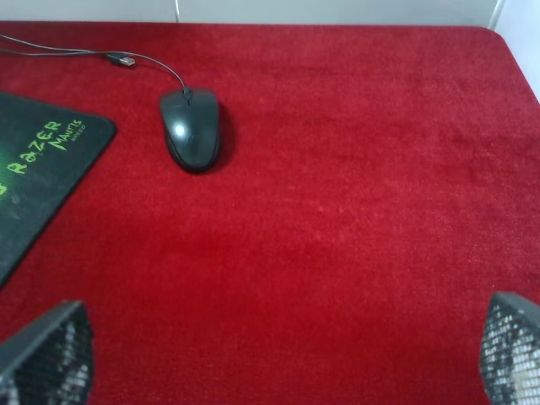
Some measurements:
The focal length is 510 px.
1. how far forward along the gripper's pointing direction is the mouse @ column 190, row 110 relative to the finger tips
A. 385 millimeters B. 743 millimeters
A.
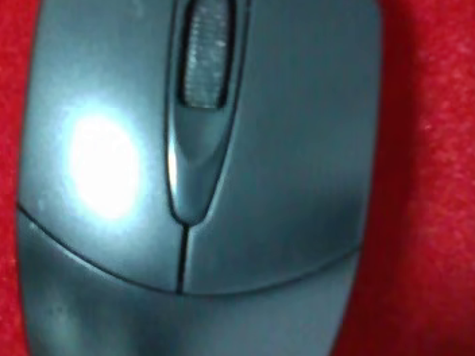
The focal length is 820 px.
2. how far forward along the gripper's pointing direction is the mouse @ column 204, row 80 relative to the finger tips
20 millimeters.
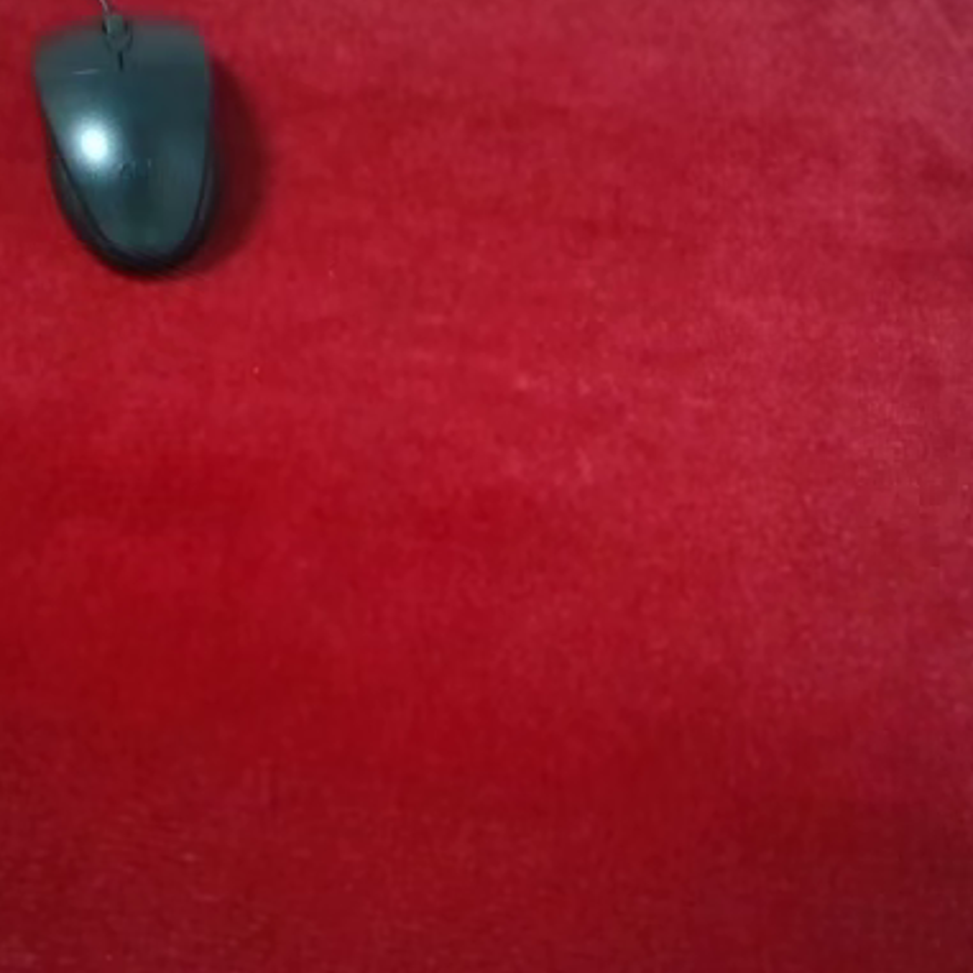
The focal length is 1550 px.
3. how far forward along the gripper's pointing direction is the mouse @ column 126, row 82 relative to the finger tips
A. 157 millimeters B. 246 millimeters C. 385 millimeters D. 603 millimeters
C.
